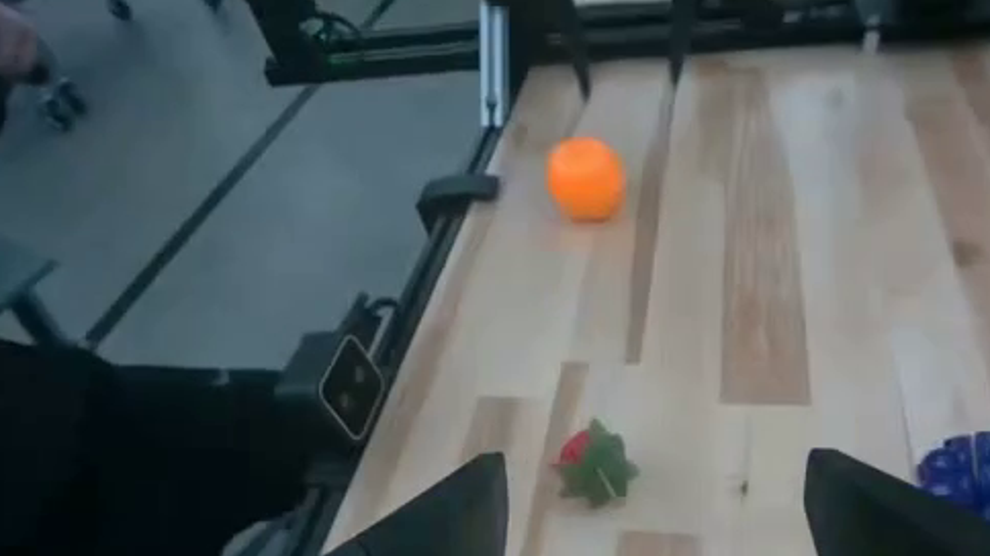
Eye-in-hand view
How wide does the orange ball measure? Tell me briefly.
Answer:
About 52 mm, judging by the image.
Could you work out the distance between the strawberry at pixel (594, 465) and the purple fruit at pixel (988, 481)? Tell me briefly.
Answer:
My estimate is 158 mm.
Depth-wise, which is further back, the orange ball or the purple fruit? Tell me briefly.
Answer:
The orange ball is the more distant one.
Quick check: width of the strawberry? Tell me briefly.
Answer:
Best guess: 36 mm.
